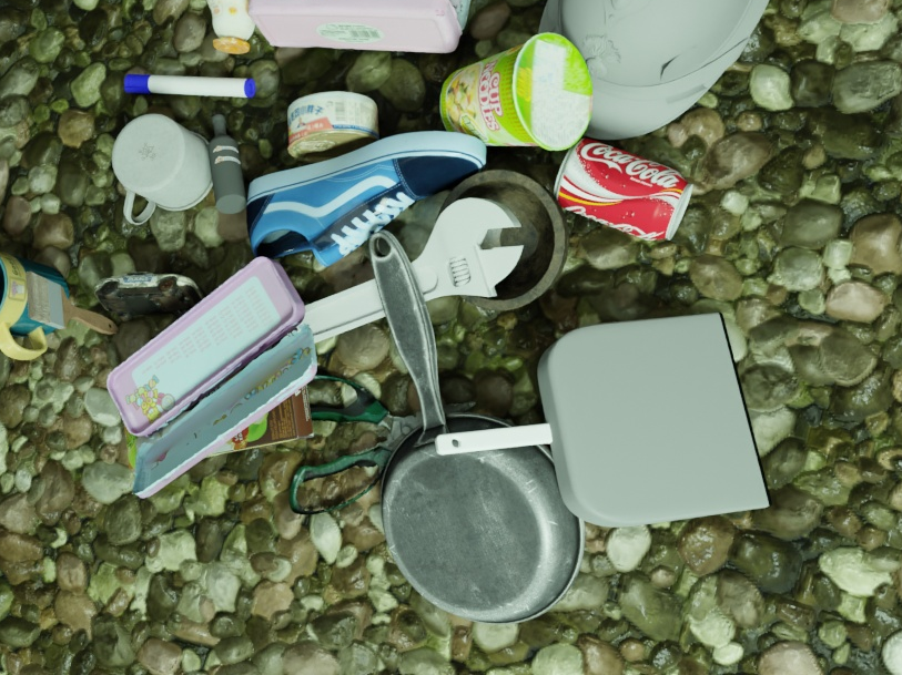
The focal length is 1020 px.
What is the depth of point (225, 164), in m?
0.99
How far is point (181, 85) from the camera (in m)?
1.03
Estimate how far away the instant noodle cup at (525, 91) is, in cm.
88.7
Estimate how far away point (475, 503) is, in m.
0.84
